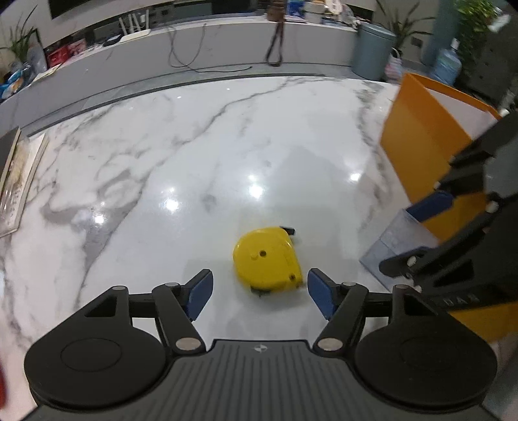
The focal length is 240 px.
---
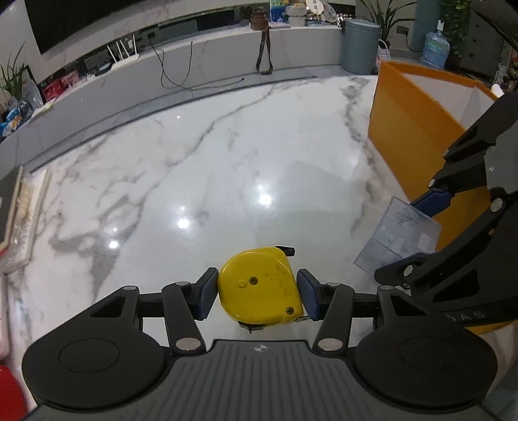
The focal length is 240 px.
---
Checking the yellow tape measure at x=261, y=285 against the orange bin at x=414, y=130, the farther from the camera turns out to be the orange bin.
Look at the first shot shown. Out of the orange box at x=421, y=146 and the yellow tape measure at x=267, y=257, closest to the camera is the yellow tape measure.
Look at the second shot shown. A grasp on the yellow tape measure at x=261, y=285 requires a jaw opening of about 1.8 inches.
